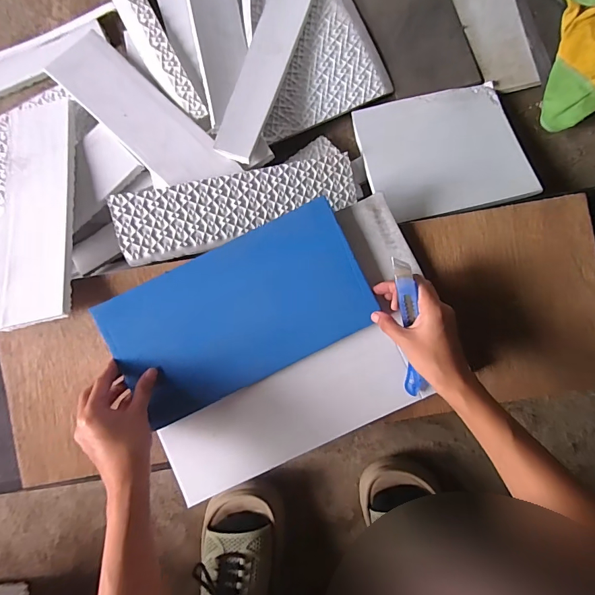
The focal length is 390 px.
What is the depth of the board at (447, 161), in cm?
50.7
